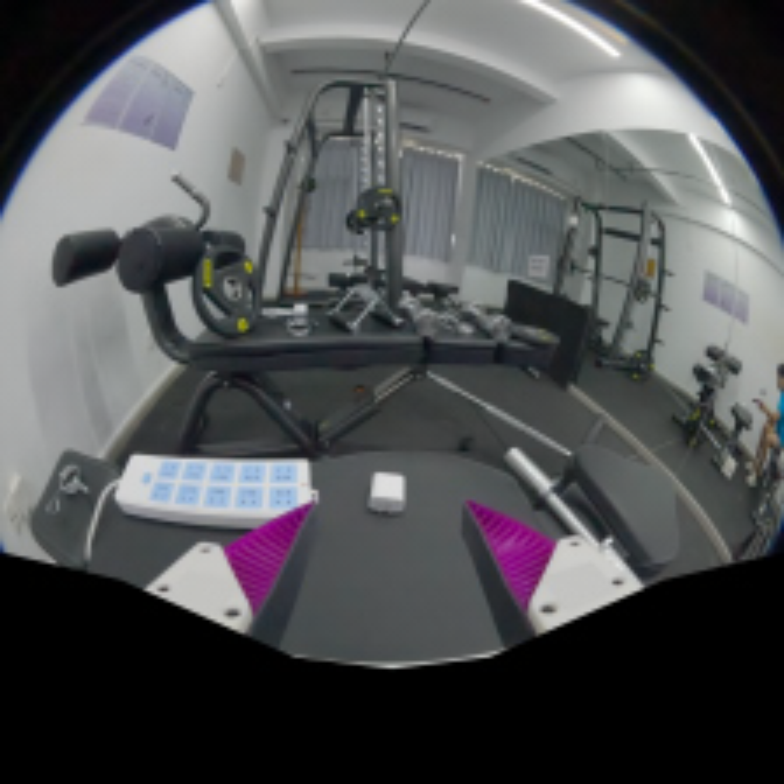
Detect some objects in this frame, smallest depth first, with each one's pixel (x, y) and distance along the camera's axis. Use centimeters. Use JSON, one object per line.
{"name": "white power strip", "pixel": [166, 488], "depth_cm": 30.8}
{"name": "small white box", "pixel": [386, 491], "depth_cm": 37.6}
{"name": "black weight plate", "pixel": [222, 274], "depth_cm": 66.4}
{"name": "black weight bench", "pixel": [243, 362], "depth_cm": 69.8}
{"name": "grey curtain", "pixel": [337, 190], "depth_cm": 344.6}
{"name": "grey curtain", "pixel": [428, 180], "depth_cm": 365.1}
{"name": "grey curtain", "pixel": [516, 222], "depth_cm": 411.9}

